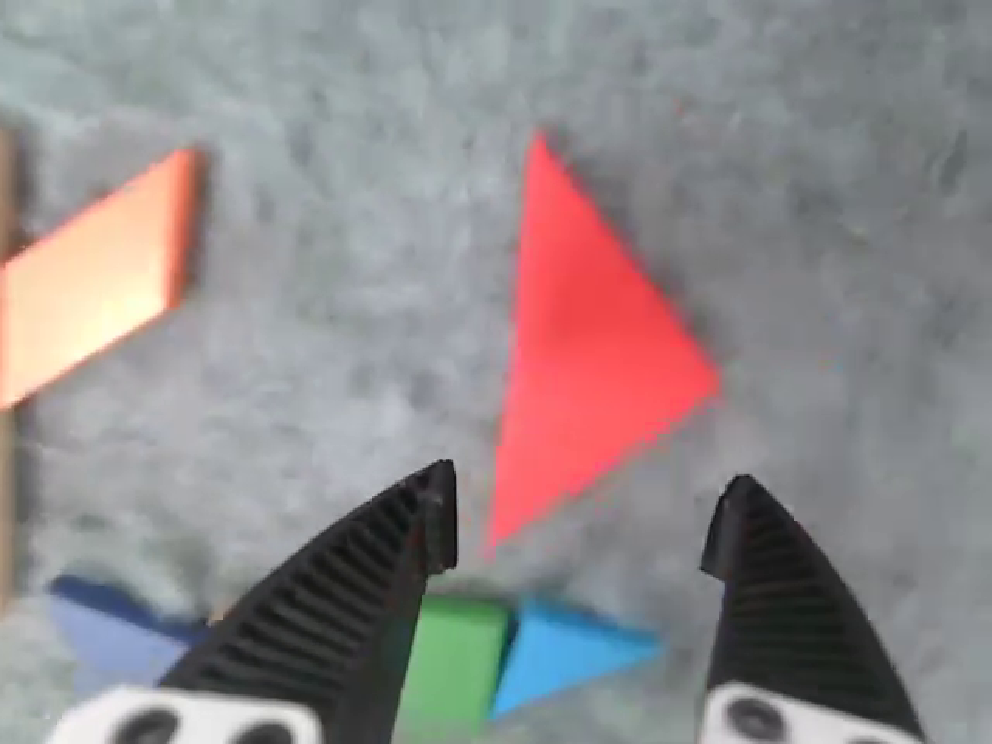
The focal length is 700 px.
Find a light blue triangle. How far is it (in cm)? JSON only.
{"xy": [566, 648], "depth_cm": 17.8}
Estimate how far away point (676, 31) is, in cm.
14.2
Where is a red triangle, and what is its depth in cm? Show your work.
Position in the image: (599, 355)
Edge pixels: (515, 339), (711, 359)
Span in the image = sqrt((711 - 515)**2 + (359 - 339)**2) = 197 px
Physical span ~ 4.5 cm
Depth = focal length * physical span / span in the image = 700 * 4.5 / 197 = 16.0 cm
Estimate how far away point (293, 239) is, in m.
0.156
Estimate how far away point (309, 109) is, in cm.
14.7
